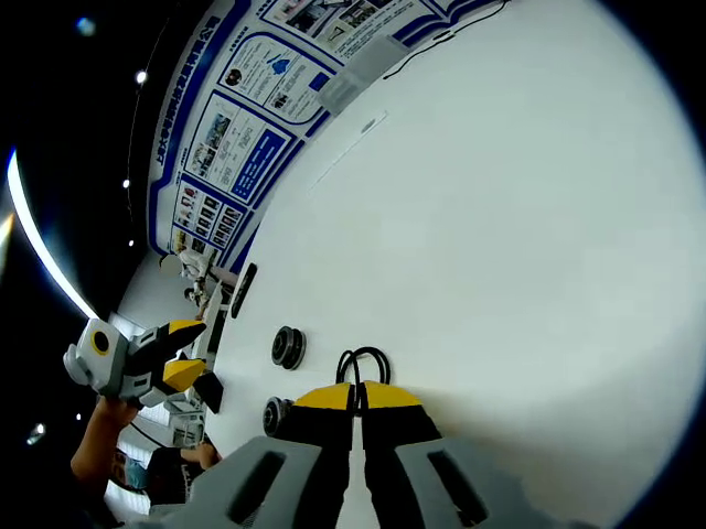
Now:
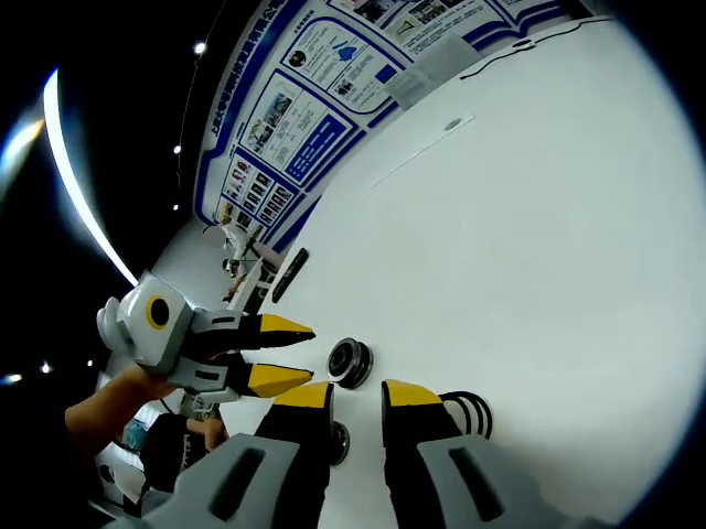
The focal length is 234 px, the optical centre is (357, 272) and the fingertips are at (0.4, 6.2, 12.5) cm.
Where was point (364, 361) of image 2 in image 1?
[297, 342]
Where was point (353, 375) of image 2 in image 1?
[290, 355]
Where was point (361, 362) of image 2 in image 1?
[294, 343]
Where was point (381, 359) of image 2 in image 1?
[311, 339]
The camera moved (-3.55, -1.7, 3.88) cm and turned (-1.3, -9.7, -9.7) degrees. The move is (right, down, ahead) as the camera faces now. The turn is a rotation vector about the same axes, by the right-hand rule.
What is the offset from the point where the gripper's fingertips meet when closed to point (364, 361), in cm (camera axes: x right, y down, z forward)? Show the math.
Same point in image 1: (297, 342)
Lens distortion: too large to triangulate
Depth by eye ≈ 17.8 cm
Right of the camera ≈ 0.6 cm
Down from the camera ≈ 7.1 cm
From the fingertips = (right, down, depth) - fingertips = (0.6, 7.1, 17.8) - (0.4, 6.2, 12.5) = (0.2, 0.9, 5.3) cm
Between the fingers? no
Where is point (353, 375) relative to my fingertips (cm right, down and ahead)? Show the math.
Same point in image 1: (290, 355)
Lens distortion: small
Corrected for the turn = (290, 355) rotated by (1.3, 9.7, 9.7) degrees = (320, 338)
Parallax in y = 338 - 375 = -37 px
Pixels from centre = 338 - 272 = 66 px
Depth = (focal length · move down - pixels from centre · move ahead) / parallax = (234 · (-1.7) - 66 · 3.88) / (-37) = (-397.8 - 256.08) / (-37) = -653.88 / (-37) = 17.7 cm
Right of the camera ≈ -0.3 cm
Down from the camera ≈ 8.3 cm
From the fingertips = (right, down, depth) - fingertips = (-0.3, 8.3, 17.7) - (0.4, 6.2, 12.5) = (-0.7, 2.1, 5.2) cm
Between the fingers? no
